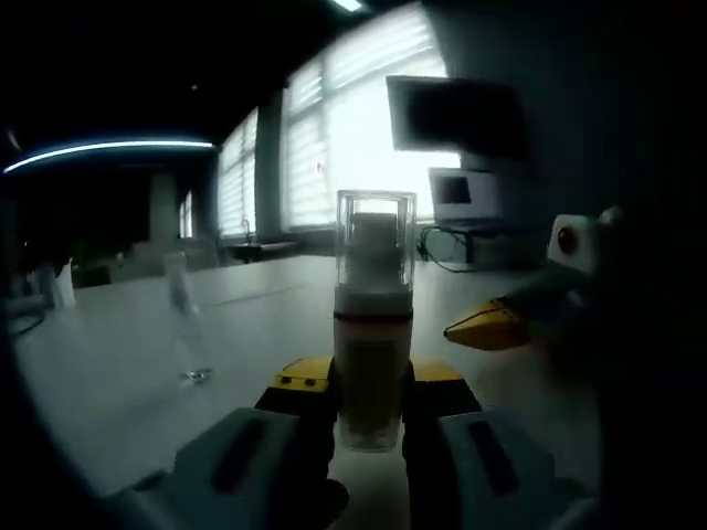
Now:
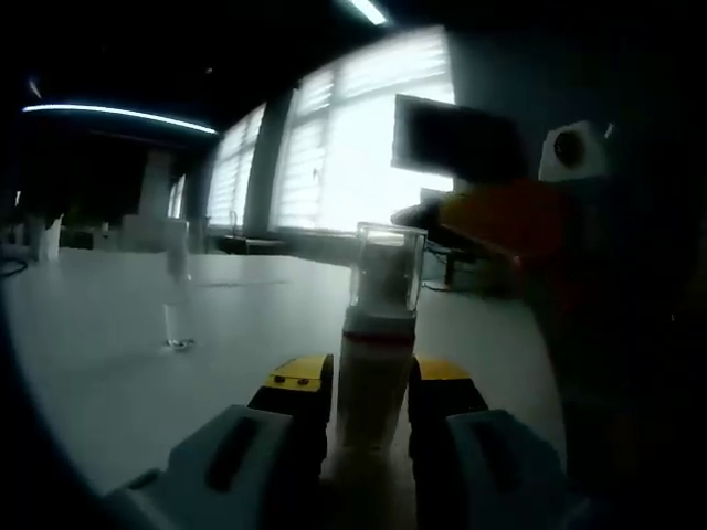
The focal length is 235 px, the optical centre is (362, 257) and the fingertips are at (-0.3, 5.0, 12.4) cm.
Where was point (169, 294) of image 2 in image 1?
[179, 328]
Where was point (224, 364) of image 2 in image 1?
[244, 392]
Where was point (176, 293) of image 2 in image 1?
[185, 326]
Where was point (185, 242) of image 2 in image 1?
[183, 274]
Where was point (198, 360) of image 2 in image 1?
[217, 389]
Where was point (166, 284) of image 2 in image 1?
[174, 318]
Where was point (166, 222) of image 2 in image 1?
[164, 255]
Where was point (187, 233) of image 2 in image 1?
[186, 262]
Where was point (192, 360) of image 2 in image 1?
[211, 390]
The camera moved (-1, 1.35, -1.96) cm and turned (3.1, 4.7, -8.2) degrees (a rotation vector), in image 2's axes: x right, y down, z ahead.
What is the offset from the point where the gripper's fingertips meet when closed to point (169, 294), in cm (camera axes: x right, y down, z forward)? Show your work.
Same point in image 1: (179, 328)
Lens distortion: too large to triangulate
Estimated depth ≈ 16.5 cm
Right of the camera ≈ -18.3 cm
Down from the camera ≈ 3.5 cm
Offset = (right, down, depth) - fingertips = (-18.3, 3.5, 16.5) - (-0.3, 5.0, 12.4) = (-18.0, -1.5, 4.1) cm
Between the fingers? no
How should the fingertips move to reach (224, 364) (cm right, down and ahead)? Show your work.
Same point in image 1: (244, 392)
Lens distortion: too large to triangulate
Estimated depth ≈ 16.3 cm
Right of the camera ≈ -11.9 cm
Down from the camera ≈ 9.3 cm
Offset = (right, down, depth) - fingertips = (-11.9, 9.3, 16.3) - (-0.3, 5.0, 12.4) = (-11.6, 4.3, 3.9) cm
Between the fingers? no
